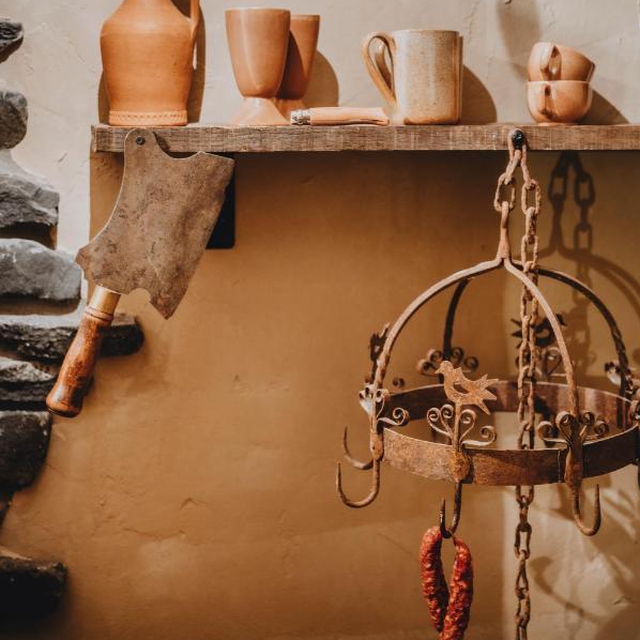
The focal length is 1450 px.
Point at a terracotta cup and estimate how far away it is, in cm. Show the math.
Pixel: (258, 60)
Endpoints: (257, 6), (259, 125)
Size in the image = √((259 - 257)² + (125 - 6)²) = 119 px
True size ≈ 13.0 cm
Distance from the camera = focal length · true size / size in the image = 1450 · 13.0 / 119 = 158.4 cm
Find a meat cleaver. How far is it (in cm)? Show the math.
Pixel: (142, 248)
Endpoints: (57, 413), (194, 154)
Size in the image = √((194 - 57)² + (413 - 154)²) = 293 px
True size ≈ 31.4 cm
Distance from the camera = focal length · true size / size in the image = 1450 · 31.4 / 293 = 155.4 cm
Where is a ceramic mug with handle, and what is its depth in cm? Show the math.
Pixel: (416, 74)
Endpoints: (377, 30), (458, 120)
Size in the image = √((458 - 377)² + (120 - 30)²) = 121 px
True size ≈ 13.3 cm
Distance from the camera = focal length · true size / size in the image = 1450 · 13.3 / 121 = 159.4 cm
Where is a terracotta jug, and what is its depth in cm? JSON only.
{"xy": [150, 45], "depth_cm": 158.3}
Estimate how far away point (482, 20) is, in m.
1.747
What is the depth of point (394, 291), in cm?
176.8
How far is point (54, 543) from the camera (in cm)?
172.3
